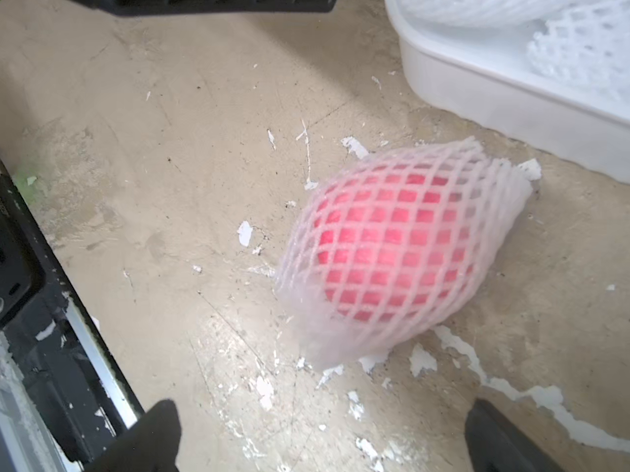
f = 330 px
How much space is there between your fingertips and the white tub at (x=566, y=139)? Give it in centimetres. 18.2 cm.
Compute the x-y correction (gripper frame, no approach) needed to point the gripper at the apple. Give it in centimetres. Shift 2.9 cm to the right and 2.0 cm up.
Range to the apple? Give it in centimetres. The apple sits about 13.8 cm away.
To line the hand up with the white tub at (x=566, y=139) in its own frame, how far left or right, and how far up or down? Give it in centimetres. The alignment correction needed for the white tub at (x=566, y=139) in the end effector's frame is 13.0 cm to the right and 4.9 cm up.
